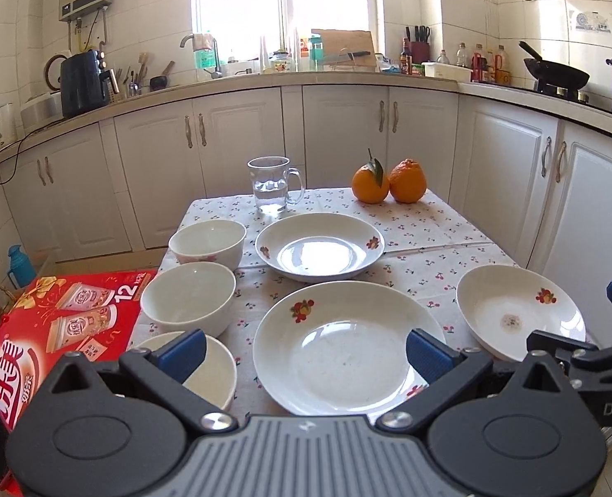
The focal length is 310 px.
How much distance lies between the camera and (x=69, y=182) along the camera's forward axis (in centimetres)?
115.3

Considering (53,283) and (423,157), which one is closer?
(53,283)

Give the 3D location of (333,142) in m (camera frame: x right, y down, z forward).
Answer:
(0.118, -0.462, 1.289)

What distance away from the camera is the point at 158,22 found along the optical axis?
4.047 feet

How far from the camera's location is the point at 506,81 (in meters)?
1.296

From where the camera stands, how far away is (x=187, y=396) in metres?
0.069

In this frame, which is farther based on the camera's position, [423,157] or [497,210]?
[423,157]

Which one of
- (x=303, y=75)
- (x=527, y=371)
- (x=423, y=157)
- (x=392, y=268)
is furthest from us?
(x=423, y=157)

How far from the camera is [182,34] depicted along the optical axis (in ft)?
4.293

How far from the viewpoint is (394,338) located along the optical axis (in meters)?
0.307

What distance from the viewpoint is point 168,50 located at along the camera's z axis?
52.46 inches

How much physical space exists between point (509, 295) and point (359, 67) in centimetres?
153.9

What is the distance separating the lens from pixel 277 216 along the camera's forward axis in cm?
58.2

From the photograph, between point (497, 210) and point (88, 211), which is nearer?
point (497, 210)

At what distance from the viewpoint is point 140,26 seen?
3.988 ft

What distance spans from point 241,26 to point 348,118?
0.922 metres

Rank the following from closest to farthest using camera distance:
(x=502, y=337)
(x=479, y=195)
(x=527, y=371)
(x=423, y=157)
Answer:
(x=527, y=371)
(x=502, y=337)
(x=479, y=195)
(x=423, y=157)

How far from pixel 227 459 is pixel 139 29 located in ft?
6.504

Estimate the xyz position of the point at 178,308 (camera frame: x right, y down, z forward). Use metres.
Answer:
(-0.151, 0.070, 0.336)

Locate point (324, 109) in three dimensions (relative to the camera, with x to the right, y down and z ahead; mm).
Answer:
(78, -588, 1209)

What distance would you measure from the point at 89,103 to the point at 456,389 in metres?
1.559

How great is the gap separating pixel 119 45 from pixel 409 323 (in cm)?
196.3

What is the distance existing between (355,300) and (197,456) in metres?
0.303
